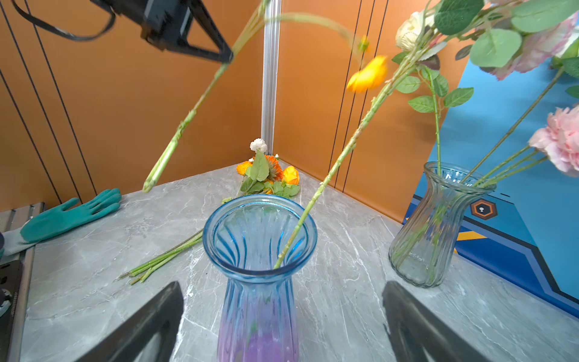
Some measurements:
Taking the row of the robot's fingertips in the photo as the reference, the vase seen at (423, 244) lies above it.
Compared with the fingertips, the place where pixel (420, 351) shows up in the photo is lower.
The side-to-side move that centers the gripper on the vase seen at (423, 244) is 265 mm to the right.
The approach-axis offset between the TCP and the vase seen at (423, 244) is 232 mm.
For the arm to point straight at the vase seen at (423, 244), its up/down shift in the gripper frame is 194 mm down.
